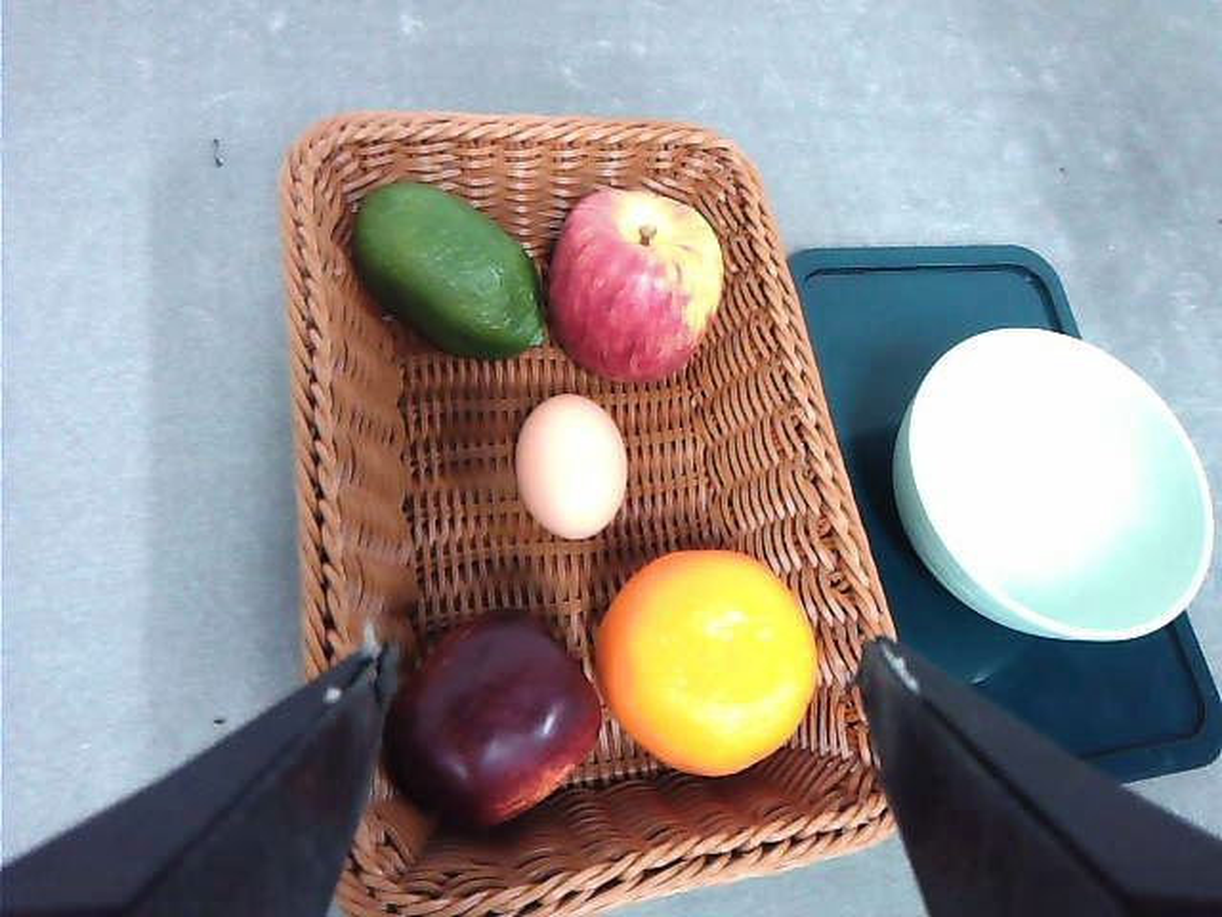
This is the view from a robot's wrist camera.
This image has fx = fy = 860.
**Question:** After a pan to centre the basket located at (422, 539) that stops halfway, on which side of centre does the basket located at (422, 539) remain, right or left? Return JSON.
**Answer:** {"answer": "left"}

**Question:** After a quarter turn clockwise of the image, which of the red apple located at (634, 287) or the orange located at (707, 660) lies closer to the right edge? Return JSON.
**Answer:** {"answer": "the red apple"}

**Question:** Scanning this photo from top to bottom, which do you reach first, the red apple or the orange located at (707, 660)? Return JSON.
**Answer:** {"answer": "the red apple"}

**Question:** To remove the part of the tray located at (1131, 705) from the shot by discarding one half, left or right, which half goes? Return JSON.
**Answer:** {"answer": "right"}

